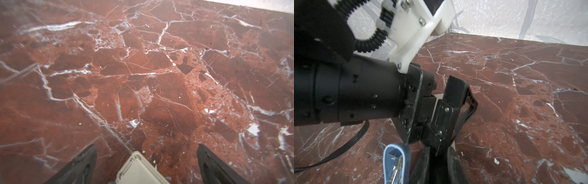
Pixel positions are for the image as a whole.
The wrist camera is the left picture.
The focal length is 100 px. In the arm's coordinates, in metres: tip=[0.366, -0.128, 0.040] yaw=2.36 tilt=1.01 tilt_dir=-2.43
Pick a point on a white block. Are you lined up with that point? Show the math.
White block: pixel (139, 168)
Spot straight below the gripper: (142, 152)
Offset right in the image ≈ -0.005 m
Offset up in the image ≈ -0.012 m
Image right, in the arm's axes = (cos(yaw), sin(yaw)) = (cos(2.36), sin(2.36)) = (-0.710, 0.704)
Image up, in the arm's axes = (-sin(yaw), cos(yaw)) = (-0.704, -0.710)
Move = offset right * image right + offset up * image up = -0.005 * (-0.710, 0.704) + (-0.012) * (-0.704, -0.710) = (0.012, 0.005) m
Goal = tip + move = (0.366, -0.128) + (0.012, 0.005) = (0.378, -0.123) m
Length of the move = sqrt(0.012^2 + 0.005^2) = 0.013 m
Lined up (within 0.02 m)? 0.013 < 0.02, so yes
